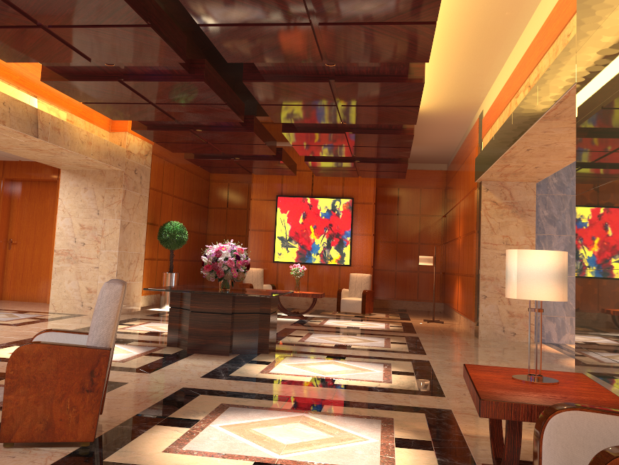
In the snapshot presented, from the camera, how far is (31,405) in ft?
11.8

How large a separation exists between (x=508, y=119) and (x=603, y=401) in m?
5.65

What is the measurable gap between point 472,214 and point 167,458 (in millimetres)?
9268

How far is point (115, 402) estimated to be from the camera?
16.0ft

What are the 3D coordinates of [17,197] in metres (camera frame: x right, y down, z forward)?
(-6.58, -0.78, 13.95)

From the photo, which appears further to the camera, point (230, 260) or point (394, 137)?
point (394, 137)

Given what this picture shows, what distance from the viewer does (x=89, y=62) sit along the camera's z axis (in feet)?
23.9

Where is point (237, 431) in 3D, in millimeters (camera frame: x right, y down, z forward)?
(-481, 1318, 4226)

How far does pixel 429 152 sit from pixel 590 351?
12043 mm

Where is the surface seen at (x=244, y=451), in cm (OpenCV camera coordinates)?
(-39, 130, 382)

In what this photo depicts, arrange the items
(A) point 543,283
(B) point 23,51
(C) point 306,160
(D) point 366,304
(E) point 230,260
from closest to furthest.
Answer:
(A) point 543,283
(B) point 23,51
(E) point 230,260
(C) point 306,160
(D) point 366,304

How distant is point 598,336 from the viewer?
4551mm

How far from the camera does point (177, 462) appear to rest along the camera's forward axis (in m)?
3.53

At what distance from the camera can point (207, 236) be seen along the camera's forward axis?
1874 cm

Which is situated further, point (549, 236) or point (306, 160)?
point (306, 160)

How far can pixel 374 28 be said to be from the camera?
5.62 metres

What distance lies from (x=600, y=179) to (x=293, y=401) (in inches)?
115

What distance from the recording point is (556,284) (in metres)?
3.54

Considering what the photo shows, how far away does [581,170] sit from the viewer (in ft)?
16.5

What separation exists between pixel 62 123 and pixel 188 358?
4.61 meters

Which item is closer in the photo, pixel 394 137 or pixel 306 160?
pixel 394 137

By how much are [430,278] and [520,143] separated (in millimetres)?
10399

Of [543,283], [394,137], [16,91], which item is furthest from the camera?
[394,137]
